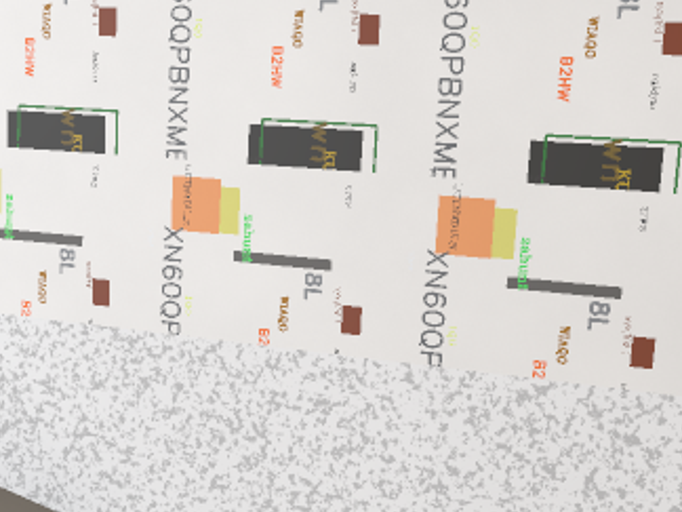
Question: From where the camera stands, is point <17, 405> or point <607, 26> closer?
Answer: Point <607, 26>

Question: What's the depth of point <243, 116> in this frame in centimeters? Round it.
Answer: 28 centimeters

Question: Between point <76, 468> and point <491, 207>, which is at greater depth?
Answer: Point <76, 468>

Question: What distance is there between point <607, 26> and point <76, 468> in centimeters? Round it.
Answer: 22 centimeters

